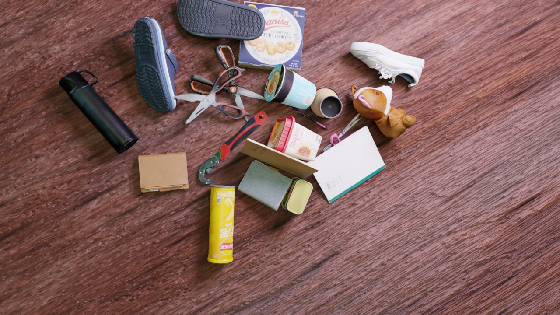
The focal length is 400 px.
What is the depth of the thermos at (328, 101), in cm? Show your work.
Opposite edges: (310, 106), (342, 105)
Physical size parallel to the image plane ≈ 9.3 cm
Apparent size = √((342 - 310)² + (106 - 105)²) = 32 px
Distance = focal length × physical size / apparent size = 400 × 9.3 / 32 = 116.3 cm
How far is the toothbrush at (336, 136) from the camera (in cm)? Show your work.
Opposite edges: (324, 148), (361, 117)
Physical size parallel to the image plane ≈ 14.5 cm
Apparent size = √((361 - 324)² + (148 - 117)²) = 48 px
Distance = focal length × physical size / apparent size = 400 × 14.5 / 48 = 120.8 cm
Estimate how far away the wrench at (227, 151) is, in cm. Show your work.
Opposite edges: (260, 111), (199, 181)
Physical size parallel to the image plane ≈ 27.1 cm
Apparent size = √((260 - 199)² + (181 - 111)²) = 93 px
Distance = focal length × physical size / apparent size = 400 × 27.1 / 93 = 116.6 cm
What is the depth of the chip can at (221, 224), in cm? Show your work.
Opposite edges: (222, 185), (219, 263)
Physical size parallel to the image plane ≈ 22.1 cm
Apparent size = √((222 - 219)² + (263 - 185)²) = 78 px
Distance = focal length × physical size / apparent size = 400 × 22.1 / 78 = 113.3 cm
